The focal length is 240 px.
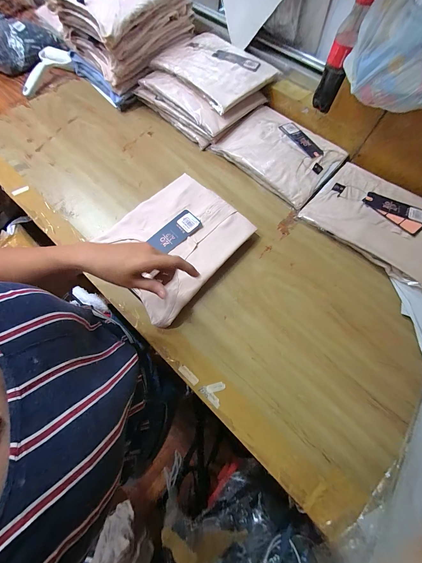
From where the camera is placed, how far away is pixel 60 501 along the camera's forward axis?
6.49 inches

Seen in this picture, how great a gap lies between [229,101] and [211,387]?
595 mm

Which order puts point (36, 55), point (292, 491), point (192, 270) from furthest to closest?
point (36, 55) > point (292, 491) > point (192, 270)

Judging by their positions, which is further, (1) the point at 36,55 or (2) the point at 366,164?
(1) the point at 36,55

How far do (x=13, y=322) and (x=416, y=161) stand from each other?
28.78 inches

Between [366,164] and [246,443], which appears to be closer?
[246,443]

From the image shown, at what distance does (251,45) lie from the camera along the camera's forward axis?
567mm

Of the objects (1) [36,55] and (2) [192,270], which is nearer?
(2) [192,270]

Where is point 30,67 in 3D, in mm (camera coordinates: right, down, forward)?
(-545, -649, 665)

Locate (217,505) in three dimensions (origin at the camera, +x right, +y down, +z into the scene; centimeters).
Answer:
(1.5, 54.6, 62.1)

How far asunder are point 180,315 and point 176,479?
3.225 feet

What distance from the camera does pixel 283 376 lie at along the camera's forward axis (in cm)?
40.2

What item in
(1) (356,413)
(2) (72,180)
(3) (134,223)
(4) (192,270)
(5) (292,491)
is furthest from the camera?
(2) (72,180)

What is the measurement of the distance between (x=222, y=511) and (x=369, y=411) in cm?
45.5

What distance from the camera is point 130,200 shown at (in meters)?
0.503

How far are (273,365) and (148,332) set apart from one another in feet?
0.716

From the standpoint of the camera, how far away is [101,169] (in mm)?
535

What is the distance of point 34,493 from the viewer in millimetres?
157

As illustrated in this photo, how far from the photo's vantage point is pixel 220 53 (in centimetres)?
57.4

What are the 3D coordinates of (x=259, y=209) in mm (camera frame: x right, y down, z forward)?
(107, -162, 518)

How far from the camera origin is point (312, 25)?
0.491 meters

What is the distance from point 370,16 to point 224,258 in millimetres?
432

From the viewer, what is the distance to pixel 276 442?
1.215ft
